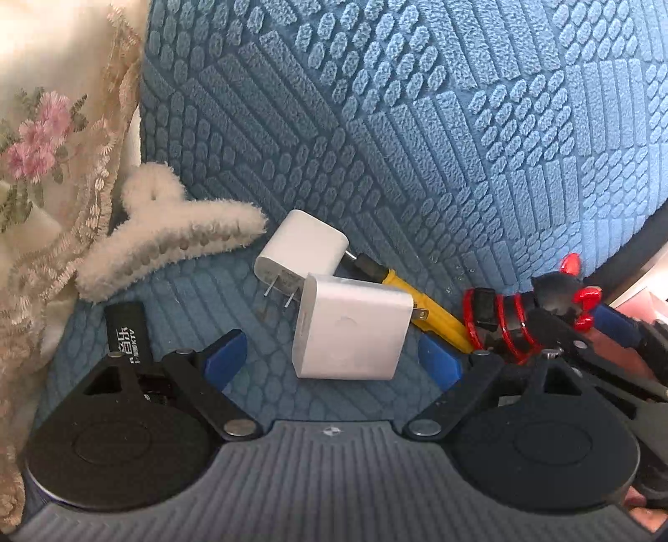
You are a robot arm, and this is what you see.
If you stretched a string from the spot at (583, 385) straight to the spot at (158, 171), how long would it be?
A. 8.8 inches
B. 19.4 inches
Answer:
A
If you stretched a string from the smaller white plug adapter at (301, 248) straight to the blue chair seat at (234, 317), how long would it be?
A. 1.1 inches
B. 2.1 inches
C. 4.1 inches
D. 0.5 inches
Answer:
B
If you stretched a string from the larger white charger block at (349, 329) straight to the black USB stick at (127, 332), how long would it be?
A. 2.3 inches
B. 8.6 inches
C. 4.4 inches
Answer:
C
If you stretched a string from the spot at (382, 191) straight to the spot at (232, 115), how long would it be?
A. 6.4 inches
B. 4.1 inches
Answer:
B
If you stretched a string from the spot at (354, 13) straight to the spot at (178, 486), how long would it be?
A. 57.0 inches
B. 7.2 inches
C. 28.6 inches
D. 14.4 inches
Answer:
B
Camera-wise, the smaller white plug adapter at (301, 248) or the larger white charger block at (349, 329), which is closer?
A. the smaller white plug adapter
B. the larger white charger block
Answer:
B
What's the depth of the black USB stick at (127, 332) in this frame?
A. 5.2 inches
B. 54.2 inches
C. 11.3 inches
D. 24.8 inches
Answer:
A
